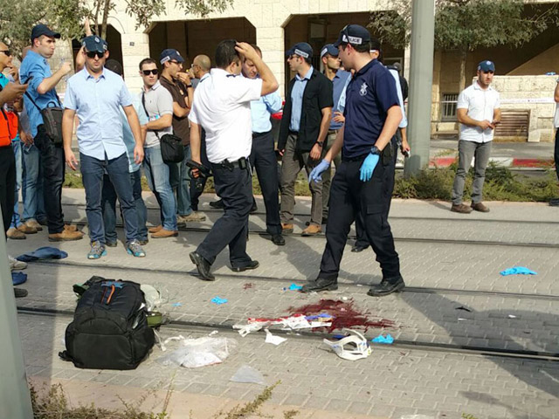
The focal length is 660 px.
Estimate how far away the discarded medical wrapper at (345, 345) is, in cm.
447.3
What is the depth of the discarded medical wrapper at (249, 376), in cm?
414.5
